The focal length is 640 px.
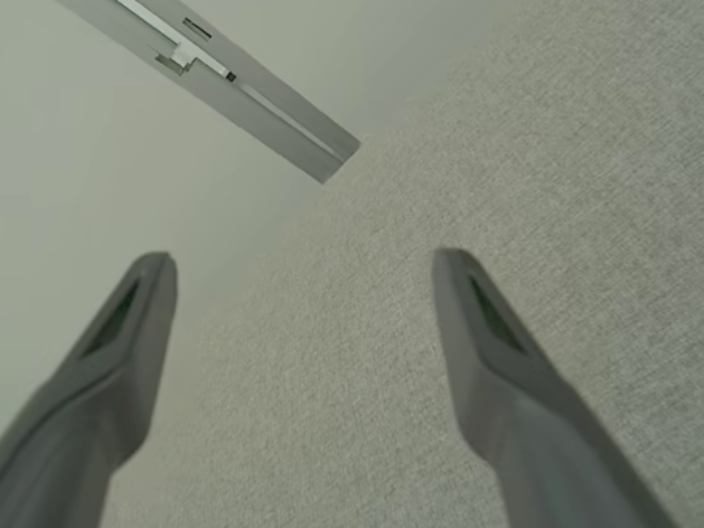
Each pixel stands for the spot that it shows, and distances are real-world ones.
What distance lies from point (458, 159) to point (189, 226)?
0.56 m

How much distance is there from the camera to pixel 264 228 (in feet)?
2.79

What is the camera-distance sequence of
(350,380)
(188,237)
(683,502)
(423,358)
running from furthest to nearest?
(188,237) → (350,380) → (423,358) → (683,502)

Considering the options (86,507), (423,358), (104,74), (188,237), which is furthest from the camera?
(188,237)

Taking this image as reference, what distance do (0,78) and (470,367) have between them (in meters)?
0.78

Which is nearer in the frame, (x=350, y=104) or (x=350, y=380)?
(x=350, y=380)

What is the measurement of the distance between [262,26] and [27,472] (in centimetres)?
69.6

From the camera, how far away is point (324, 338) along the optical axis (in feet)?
1.16

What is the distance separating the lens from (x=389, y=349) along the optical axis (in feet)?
1.00

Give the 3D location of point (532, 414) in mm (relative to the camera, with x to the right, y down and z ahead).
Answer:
(22, 18, 82)

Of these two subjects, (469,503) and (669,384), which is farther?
(469,503)

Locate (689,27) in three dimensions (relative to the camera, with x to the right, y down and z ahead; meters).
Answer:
(0.135, -0.095, 0.267)

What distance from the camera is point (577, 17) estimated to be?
1.095 ft

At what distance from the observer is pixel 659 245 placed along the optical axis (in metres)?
0.23

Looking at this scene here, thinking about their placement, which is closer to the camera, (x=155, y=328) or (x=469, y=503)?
(x=155, y=328)

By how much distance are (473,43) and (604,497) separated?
1.306ft

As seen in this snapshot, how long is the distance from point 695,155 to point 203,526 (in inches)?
11.61

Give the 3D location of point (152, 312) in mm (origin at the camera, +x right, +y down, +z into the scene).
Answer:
(-30, 7, 94)

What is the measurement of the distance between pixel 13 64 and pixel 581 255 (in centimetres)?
68.6

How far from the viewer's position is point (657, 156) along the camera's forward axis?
0.25 m

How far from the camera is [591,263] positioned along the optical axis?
244 mm

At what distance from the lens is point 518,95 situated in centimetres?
33.5

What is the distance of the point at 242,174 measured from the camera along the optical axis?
0.80m
